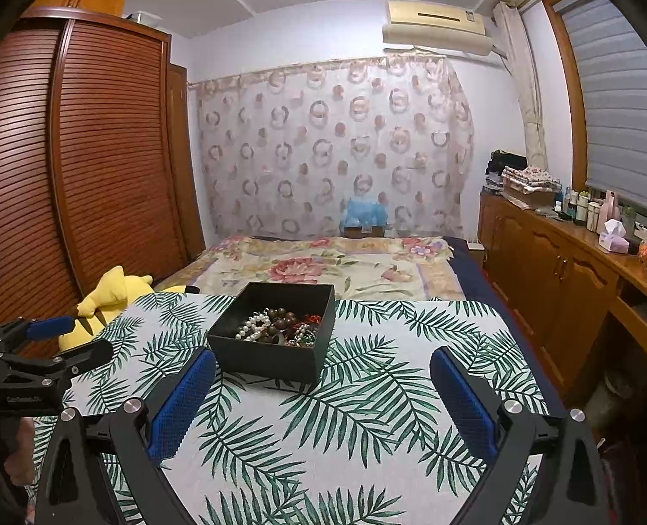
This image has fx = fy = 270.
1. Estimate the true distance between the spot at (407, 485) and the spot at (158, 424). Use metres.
0.20 m
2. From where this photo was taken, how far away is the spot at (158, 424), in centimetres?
6 cm
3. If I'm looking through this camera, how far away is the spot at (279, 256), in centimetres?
141 cm
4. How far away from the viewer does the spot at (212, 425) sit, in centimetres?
22 cm
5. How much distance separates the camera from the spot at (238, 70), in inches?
71 in
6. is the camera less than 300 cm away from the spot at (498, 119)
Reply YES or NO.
YES
